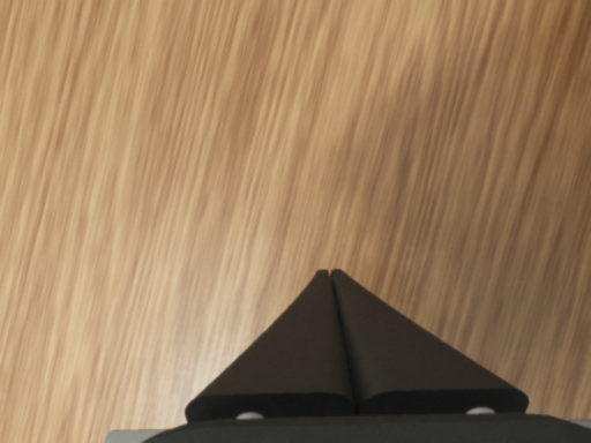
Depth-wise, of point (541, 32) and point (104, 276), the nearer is point (541, 32).
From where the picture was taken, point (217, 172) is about 15.8 centimetres away.
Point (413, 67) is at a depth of 14.7 centimetres.
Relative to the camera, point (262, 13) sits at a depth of 15.4 centimetres.
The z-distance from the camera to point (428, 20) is 14.6 centimetres.
